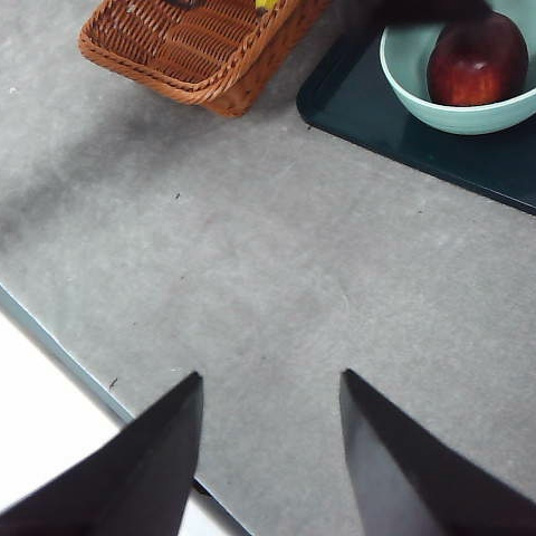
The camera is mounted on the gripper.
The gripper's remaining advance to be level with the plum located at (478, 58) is 0.219 m.
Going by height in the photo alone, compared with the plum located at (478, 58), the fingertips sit lower.
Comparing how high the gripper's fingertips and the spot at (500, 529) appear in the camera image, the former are higher.
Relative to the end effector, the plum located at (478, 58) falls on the right.
